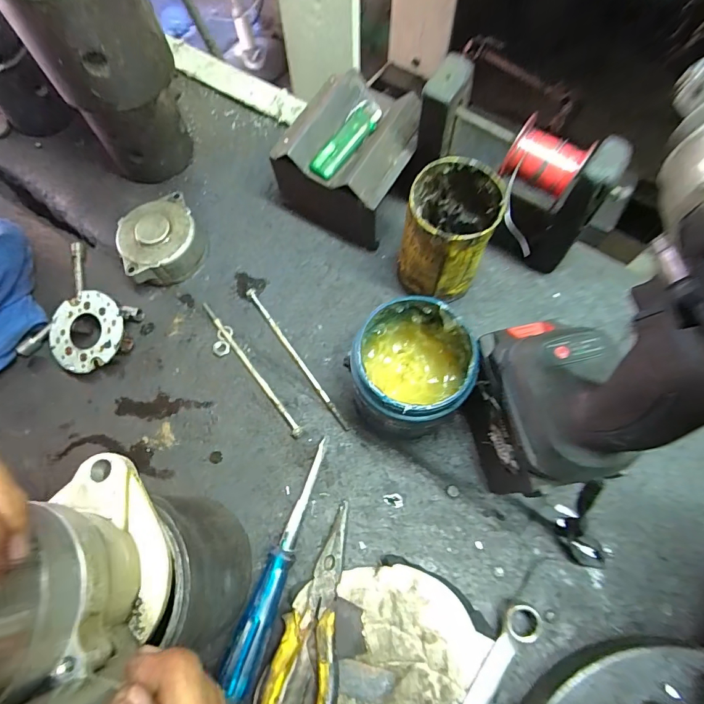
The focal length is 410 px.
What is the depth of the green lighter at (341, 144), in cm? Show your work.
Opposite edges: (376, 102), (318, 177)
True size ≈ 8.6 cm
Size in the image = √((376 − 318)² + (177 − 102)²) = 95 px
Distance = focal length × true size / size in the image = 410 × 8.6 / 95 = 37.1 cm
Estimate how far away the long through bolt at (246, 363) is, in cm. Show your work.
Opposite edges: (202, 304), (297, 437)
True size ≈ 15.5 cm
Size in the image = √((297 − 202)² + (437 − 304)²) = 163 px
Distance = focal length × true size / size in the image = 410 × 15.5 / 163 = 39.0 cm
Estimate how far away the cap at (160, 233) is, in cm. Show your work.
Opposite edges: (121, 260), (202, 229)
True size ≈ 9.0 cm
Size in the image = √((202 − 121)² + (260 − 229)²) = 87 px
Distance = focal length × true size / size in the image = 410 × 9.0 / 87 = 42.4 cm
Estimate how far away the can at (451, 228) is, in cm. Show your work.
Opposite edges: (465, 157), (437, 298)
True size ≈ 13.0 cm
Size in the image = √((465 − 437)² + (298 − 157)²) = 144 px
Distance = focal length × true size / size in the image = 410 × 13.0 / 144 = 37.0 cm
